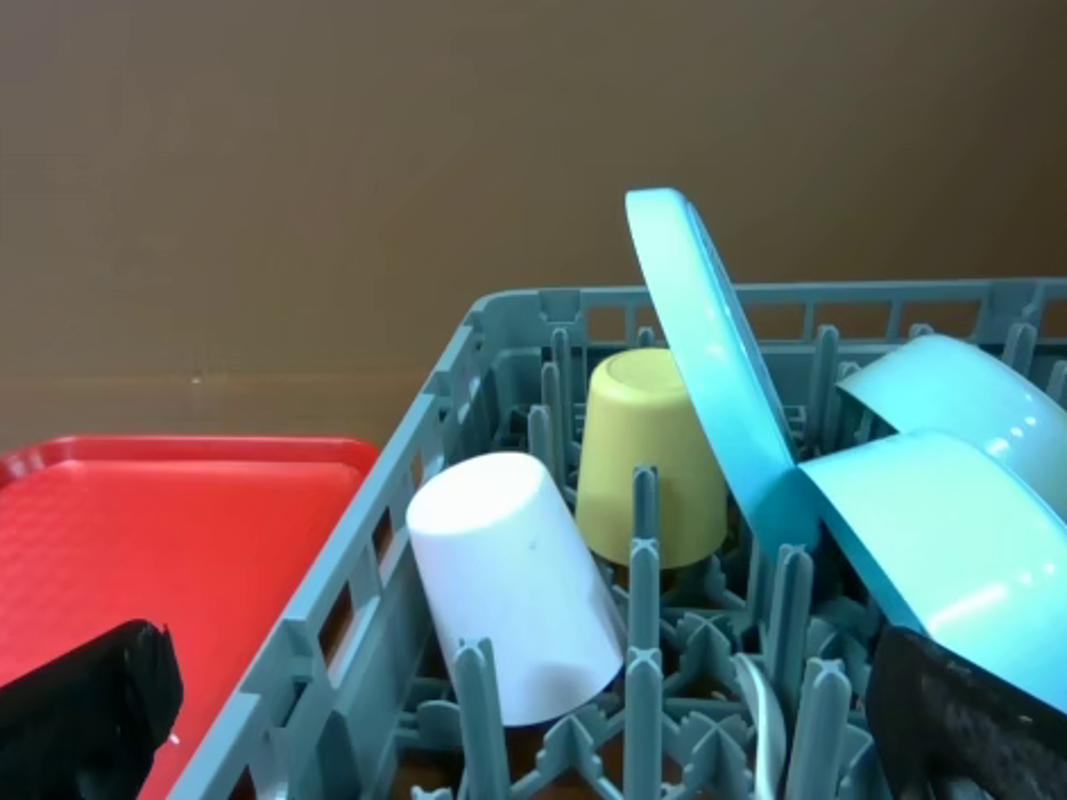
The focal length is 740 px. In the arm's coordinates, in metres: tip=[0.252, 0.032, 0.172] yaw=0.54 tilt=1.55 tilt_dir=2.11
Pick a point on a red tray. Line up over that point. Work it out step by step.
Red tray: at (107, 529)
Going straight down, the gripper lands: below the image
Error right in the image ≈ -0.269 m
Error up in the image ≈ 0.301 m
Image right, in the arm's axes = (cos(yaw), sin(yaw)) = (cos(0.54), sin(0.54)) = (0.858, 0.514)
Image up, in the arm's axes = (-sin(yaw), cos(yaw)) = (-0.514, 0.858)
Move = error right × image right + error up × image up = -0.269 × (0.858, 0.514) + 0.301 × (-0.514, 0.858) = (-0.386, 0.120) m
New position = tip + move = (0.252, 0.032) + (-0.386, 0.120) = (-0.134, 0.152) m
Distance to move = √((-0.386)² + 0.120²) = 0.404 m
Already lined up (within 0.02 m)? 0.404 ≥ 0.02, so no
